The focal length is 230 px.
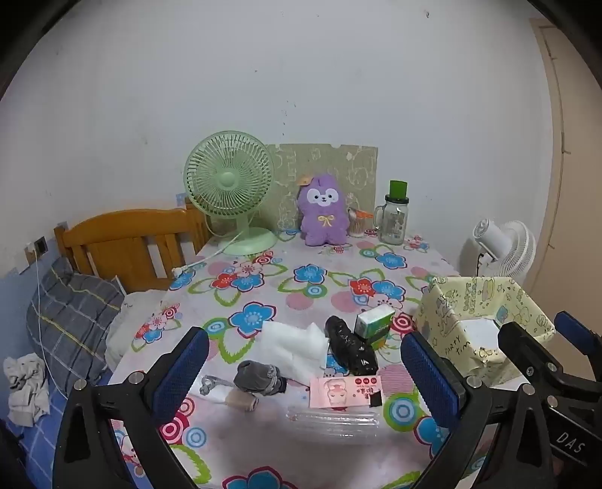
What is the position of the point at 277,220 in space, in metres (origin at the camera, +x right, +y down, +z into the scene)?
(-0.087, -0.144, 0.769)

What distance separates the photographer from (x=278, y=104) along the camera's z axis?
587 mm

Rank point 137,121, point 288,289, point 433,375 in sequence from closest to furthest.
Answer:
point 433,375, point 288,289, point 137,121

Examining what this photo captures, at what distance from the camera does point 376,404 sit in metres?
0.24

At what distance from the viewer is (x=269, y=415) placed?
234 mm

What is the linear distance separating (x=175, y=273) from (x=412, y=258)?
0.62 metres

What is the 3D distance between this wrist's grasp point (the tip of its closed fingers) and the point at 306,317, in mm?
272

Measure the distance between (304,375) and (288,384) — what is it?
1.19 inches

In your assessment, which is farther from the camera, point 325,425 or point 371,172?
point 371,172

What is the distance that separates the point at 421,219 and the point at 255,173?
618 millimetres

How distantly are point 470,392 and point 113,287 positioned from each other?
3.647 ft

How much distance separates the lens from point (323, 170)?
69.5 centimetres

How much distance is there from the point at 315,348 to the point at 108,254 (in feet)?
3.29

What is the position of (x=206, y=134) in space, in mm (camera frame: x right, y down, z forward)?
(-312, -414, 616)

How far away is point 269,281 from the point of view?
49.9 cm

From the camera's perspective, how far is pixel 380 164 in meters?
0.69

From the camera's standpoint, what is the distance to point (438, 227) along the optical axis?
2.591ft

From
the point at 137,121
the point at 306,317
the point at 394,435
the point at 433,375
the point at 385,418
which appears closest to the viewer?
the point at 433,375

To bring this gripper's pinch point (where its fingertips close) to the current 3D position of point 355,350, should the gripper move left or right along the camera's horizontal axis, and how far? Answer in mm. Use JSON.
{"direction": "right", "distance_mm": 65}

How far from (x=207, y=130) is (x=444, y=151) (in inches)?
32.12

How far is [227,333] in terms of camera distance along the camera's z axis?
1.171ft

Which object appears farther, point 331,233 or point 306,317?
point 331,233

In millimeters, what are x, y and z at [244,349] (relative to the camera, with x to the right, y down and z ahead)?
(-90, 132, 328)

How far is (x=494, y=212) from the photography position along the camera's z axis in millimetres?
752

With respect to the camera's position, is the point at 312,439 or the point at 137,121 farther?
the point at 137,121

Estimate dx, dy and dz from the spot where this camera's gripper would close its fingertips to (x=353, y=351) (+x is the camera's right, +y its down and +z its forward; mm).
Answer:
(62, 76, 140)

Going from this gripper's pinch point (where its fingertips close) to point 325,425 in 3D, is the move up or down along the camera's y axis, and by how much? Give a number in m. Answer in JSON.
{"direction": "down", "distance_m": 0.154}
